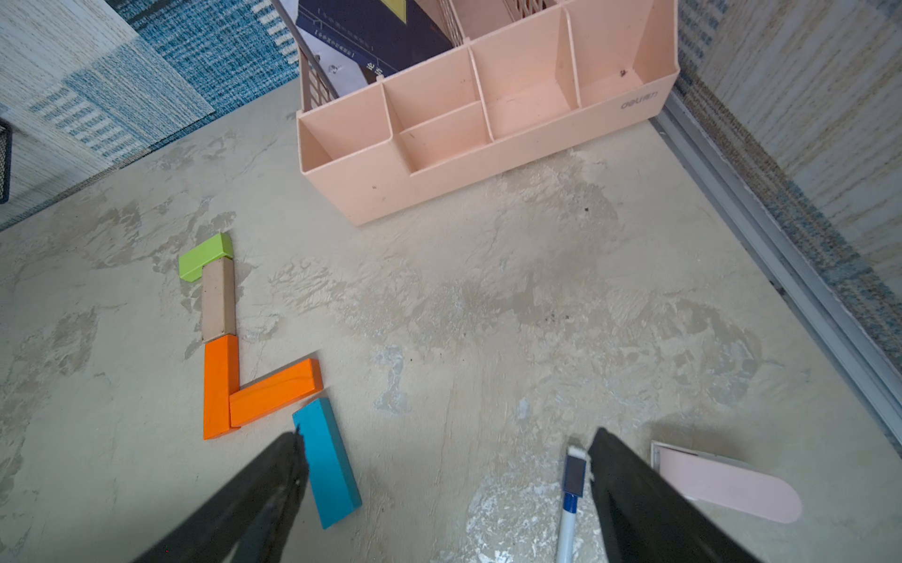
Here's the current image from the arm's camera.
Lining the jaws up with the blue block at pixel (336, 495) requires a translation of 89 mm to the left and 170 mm down.
Seen from the camera, the blue block at pixel (336, 495) lies at a depth of 253 mm.
Relative to my fingers, the green block at pixel (214, 247) is on my left.
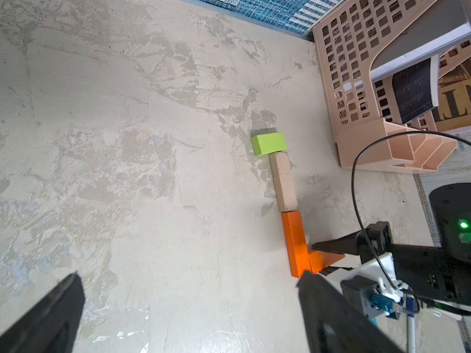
Seen from the camera, the short lime green block at pixel (267, 143) lies at a depth of 388 mm.
Relative to my fingers, the short lime green block at pixel (267, 143) is on my right.
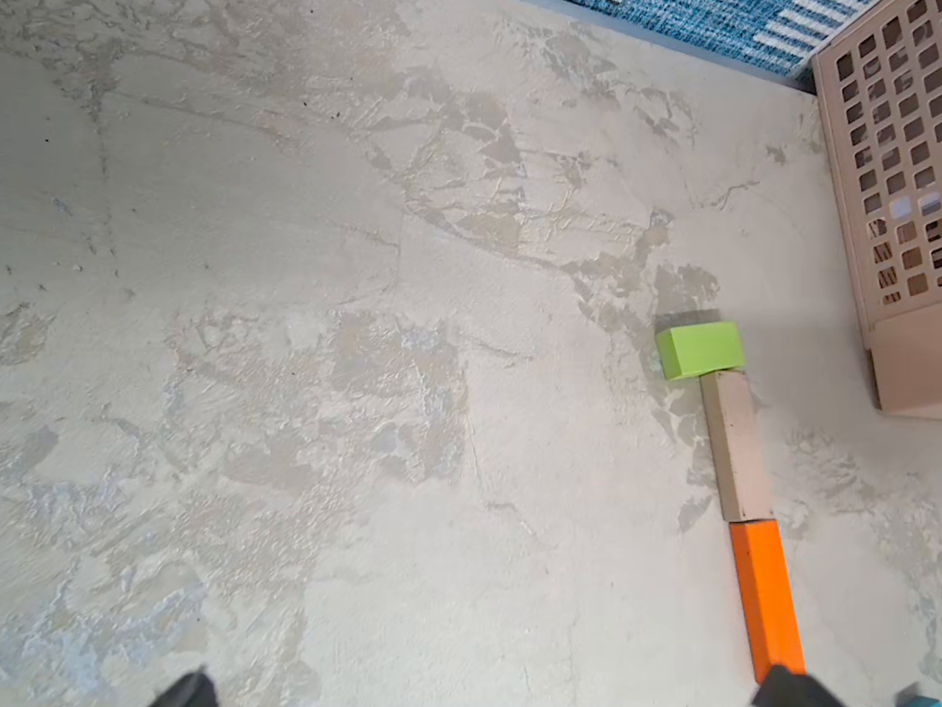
Seen from the camera, the short lime green block lies at a depth of 384 mm.
Relative to my fingers, the short lime green block is on my right.
